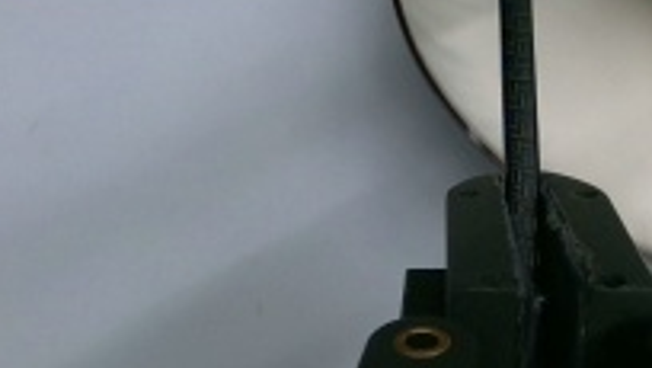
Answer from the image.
1. Camera-to-spot at pixel (465, 241) range?
83mm
2. How far away from the viewer does the spot at pixel (43, 356) sit?
162mm
3. Depth of the spot at pixel (263, 136) from the viewer?
183mm
4. In this picture, how far from the camera is the spot at pixel (87, 276)?
169mm
5. Estimate how far from the lens the spot at pixel (238, 257) is.
169mm
6. Where along the depth axis is the spot at pixel (564, 155), counting from the camera?
168mm
7. From the camera, how far is the spot at pixel (78, 344)?
163mm
8. How far do you reckon the spot at pixel (263, 136) is from the spot at pixel (238, 257)?
33mm
